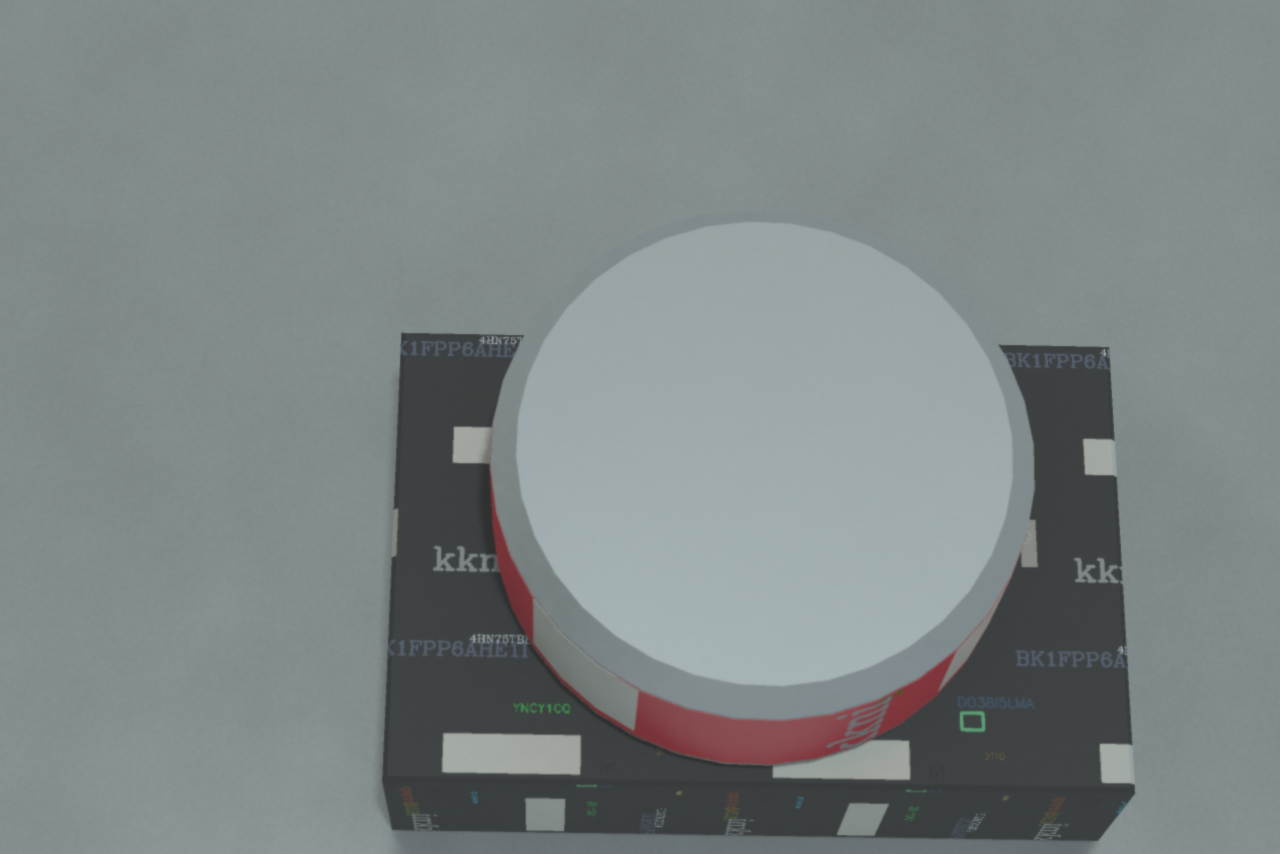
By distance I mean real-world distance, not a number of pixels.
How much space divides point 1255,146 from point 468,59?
0.494 ft

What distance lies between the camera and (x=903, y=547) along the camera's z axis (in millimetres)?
431

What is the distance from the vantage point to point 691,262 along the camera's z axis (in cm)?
44.7

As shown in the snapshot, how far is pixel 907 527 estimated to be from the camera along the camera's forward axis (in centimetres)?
43.2

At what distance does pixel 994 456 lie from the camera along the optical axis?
0.437m

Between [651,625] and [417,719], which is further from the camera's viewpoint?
[417,719]

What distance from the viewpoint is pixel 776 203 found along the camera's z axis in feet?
1.734

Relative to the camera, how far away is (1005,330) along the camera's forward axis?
520 millimetres

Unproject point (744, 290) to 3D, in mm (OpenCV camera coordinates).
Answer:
(17, -22, 446)

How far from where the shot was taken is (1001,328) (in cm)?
52.1

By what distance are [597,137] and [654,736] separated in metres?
0.136

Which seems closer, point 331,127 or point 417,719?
point 417,719

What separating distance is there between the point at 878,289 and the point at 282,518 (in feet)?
0.400

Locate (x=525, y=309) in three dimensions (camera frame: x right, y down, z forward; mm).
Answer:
(-21, -22, 519)

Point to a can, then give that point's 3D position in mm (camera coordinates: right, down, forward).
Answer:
[758,485], at (18, 9, 434)

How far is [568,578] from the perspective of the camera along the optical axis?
1.401 feet

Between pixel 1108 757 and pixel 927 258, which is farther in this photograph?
pixel 927 258

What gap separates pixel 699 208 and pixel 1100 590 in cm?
11.2
